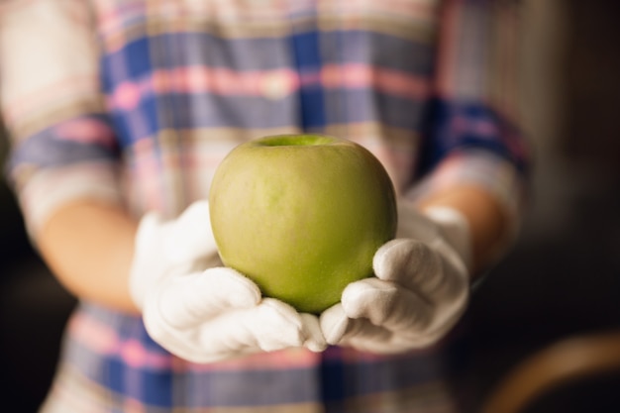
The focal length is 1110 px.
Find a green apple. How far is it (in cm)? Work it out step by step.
Location: (302, 216)
Opposite edges: (209, 202), (395, 228)
Size in pixels = √((395 - 209)² + (228 - 202)²) = 188 px
Actual size ≈ 8.0 cm
Depth = focal length · actual size / size in pixels = 1110 · 8.0 / 188 = 47.2 cm
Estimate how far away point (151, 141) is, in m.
0.645
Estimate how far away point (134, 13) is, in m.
0.650
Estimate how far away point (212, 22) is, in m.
0.647
